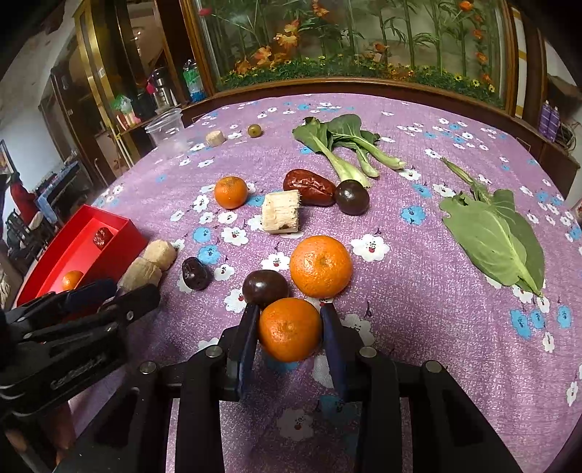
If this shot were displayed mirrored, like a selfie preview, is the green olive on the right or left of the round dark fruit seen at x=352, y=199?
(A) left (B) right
B
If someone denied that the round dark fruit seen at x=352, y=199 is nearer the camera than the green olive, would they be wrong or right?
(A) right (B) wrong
B
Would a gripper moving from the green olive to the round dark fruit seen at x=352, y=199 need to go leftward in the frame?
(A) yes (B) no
B
